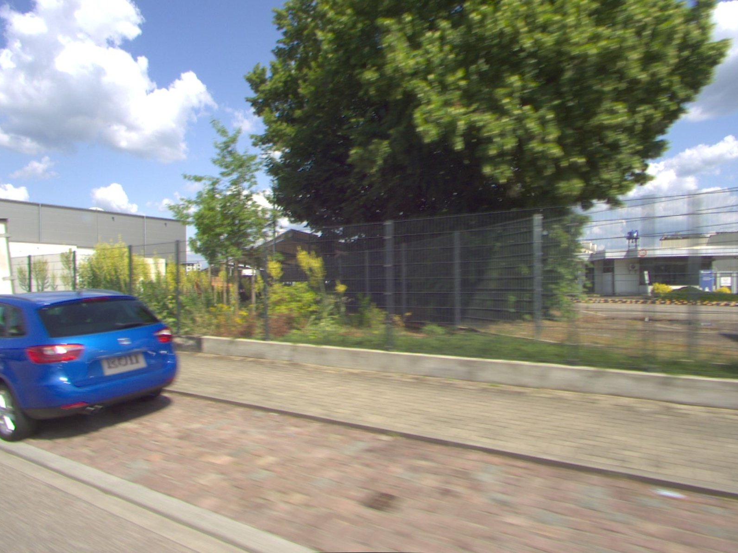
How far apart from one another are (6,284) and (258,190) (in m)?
6.86

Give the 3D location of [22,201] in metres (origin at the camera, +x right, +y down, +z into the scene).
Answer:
(-37.94, -7.87, 49.64)

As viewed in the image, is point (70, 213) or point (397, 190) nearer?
point (397, 190)

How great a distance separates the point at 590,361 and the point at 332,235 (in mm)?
16721

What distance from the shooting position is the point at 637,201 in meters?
5.11

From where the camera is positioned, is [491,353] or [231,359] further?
[231,359]

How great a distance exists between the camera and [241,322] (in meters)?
10.8

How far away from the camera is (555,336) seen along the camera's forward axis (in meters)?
8.76

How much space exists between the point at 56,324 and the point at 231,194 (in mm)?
9164

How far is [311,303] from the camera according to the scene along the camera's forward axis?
1115 cm

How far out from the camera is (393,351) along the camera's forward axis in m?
6.67

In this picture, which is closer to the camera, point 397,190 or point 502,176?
point 502,176

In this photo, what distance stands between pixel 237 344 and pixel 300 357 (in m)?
1.48

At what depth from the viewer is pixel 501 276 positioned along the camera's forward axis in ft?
35.4

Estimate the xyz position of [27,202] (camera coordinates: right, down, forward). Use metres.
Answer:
(-37.72, -7.89, 49.99)

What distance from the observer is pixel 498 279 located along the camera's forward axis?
1107 cm

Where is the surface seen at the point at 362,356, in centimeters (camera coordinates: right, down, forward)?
(-10, 117, 685)

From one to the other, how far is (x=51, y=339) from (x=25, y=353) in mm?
280

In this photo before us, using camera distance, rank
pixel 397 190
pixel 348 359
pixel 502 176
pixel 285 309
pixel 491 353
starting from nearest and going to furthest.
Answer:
pixel 491 353 < pixel 348 359 < pixel 502 176 < pixel 285 309 < pixel 397 190

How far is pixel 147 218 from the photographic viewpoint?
202 ft

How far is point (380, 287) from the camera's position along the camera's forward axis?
1637 cm

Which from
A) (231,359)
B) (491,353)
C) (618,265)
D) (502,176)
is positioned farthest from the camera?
(618,265)

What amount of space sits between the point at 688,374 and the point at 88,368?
6.25 meters
